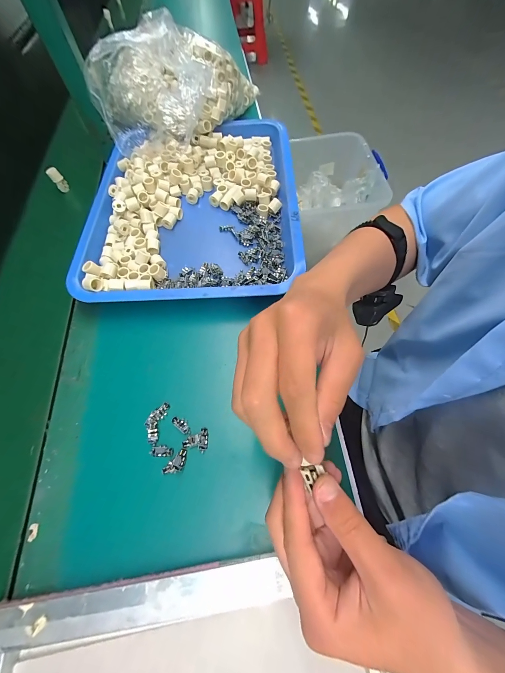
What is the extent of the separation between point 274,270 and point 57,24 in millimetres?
492

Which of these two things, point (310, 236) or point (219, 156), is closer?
point (219, 156)

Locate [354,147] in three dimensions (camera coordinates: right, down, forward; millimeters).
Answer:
(453, -840, 1203)

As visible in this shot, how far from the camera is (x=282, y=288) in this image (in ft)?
1.193

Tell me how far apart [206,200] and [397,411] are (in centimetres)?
46.1

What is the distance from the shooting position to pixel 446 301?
0.908 ft

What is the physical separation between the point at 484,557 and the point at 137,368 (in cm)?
41.1

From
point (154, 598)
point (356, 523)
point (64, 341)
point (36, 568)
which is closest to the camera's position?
point (356, 523)

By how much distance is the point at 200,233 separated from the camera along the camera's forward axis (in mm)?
456

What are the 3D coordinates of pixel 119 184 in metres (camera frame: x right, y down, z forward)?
(-0.235, -0.271, 0.480)

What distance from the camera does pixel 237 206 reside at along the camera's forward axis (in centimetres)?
47.0

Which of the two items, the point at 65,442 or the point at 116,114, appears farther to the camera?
the point at 116,114

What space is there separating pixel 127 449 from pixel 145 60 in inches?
26.85

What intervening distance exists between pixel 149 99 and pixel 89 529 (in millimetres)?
690

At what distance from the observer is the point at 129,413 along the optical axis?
0.350 metres

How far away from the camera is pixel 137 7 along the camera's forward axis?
3.857ft

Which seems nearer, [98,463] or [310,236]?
[98,463]

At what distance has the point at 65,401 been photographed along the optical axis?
0.347 m

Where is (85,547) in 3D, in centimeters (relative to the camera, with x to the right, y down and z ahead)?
(-17.0, 21.5, 27.6)

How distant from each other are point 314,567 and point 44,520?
297 millimetres

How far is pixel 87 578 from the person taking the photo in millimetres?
263

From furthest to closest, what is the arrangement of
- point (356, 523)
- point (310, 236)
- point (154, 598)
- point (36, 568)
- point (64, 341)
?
point (310, 236)
point (64, 341)
point (36, 568)
point (154, 598)
point (356, 523)

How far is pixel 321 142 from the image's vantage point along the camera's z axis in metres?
1.212
